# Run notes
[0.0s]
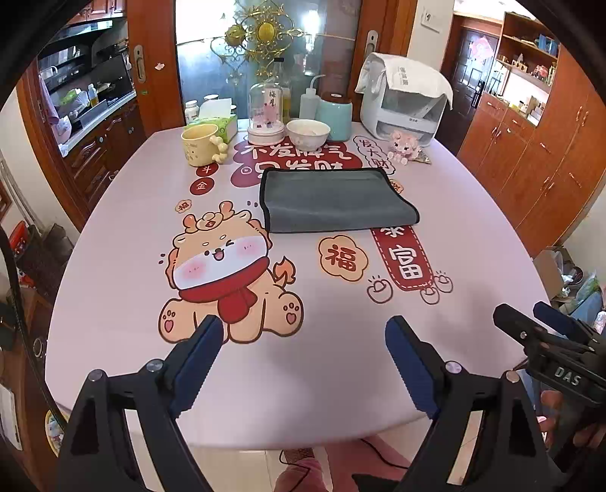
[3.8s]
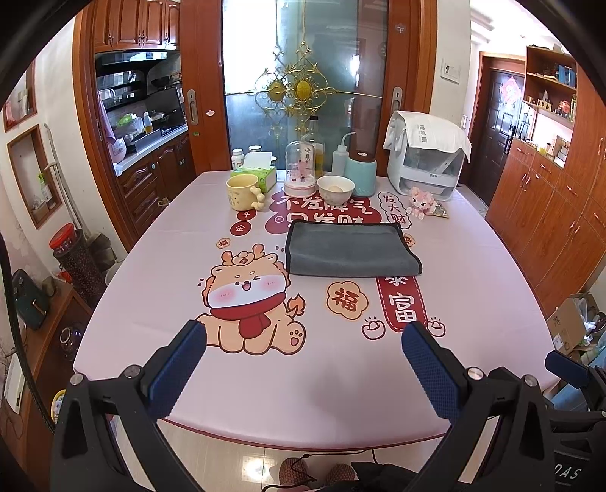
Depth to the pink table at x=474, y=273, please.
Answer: Roughly 48.1 centimetres
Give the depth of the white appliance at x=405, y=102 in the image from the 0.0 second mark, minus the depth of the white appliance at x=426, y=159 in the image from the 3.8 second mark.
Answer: -10.3 centimetres
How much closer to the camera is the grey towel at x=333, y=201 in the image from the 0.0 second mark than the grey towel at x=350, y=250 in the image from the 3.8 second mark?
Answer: 9.2 centimetres
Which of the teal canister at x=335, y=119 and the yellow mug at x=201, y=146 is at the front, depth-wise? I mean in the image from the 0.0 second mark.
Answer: The yellow mug
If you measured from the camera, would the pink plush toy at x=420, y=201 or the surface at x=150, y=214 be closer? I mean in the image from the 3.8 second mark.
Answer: The pink plush toy at x=420, y=201
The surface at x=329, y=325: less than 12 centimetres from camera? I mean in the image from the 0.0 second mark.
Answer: No
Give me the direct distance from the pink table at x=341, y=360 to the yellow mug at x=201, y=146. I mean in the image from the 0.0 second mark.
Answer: Roughly 50.4 centimetres
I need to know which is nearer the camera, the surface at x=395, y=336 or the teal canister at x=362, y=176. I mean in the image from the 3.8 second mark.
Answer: The surface at x=395, y=336
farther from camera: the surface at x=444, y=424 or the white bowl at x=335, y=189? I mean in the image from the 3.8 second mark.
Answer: The white bowl at x=335, y=189
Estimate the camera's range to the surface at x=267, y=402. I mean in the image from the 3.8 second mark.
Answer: Roughly 29.3 centimetres
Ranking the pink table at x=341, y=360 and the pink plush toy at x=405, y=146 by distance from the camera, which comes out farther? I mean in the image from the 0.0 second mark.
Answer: The pink plush toy
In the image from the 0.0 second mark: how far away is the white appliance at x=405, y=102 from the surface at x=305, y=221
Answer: Roughly 54.7 centimetres
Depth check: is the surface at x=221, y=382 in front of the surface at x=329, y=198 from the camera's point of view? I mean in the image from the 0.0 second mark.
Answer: Yes
